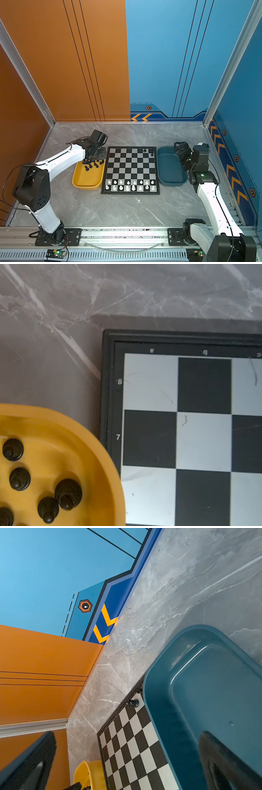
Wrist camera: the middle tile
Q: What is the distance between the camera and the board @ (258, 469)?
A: 19.2 centimetres
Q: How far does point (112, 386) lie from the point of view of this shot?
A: 17.1 centimetres
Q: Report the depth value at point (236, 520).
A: 18.3 centimetres
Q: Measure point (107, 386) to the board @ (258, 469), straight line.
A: 11.1 centimetres
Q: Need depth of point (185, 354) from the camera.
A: 18.9 centimetres
